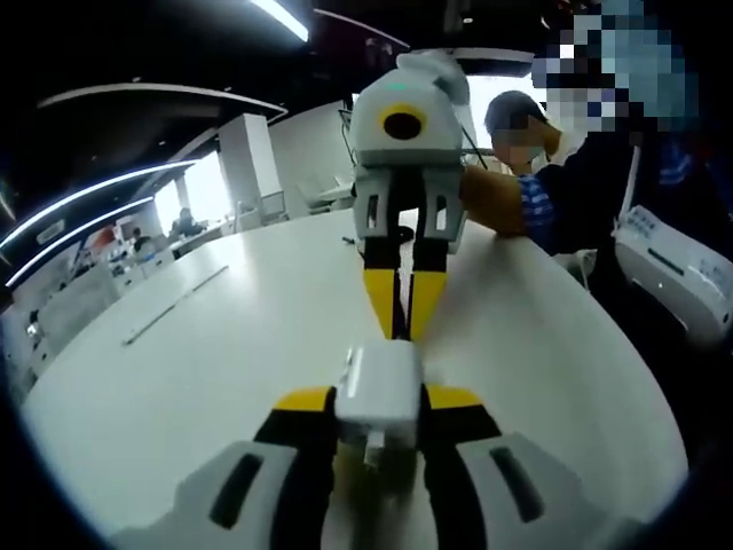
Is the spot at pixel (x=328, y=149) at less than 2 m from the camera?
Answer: No
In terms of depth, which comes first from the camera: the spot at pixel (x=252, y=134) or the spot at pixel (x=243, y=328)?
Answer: The spot at pixel (x=243, y=328)
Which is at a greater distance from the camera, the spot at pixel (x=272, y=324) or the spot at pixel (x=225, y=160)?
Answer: The spot at pixel (x=225, y=160)
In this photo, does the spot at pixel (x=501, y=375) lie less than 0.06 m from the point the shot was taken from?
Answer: No
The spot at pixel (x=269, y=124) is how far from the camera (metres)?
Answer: 4.40 m
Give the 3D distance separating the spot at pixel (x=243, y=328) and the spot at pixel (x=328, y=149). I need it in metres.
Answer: 4.99 m
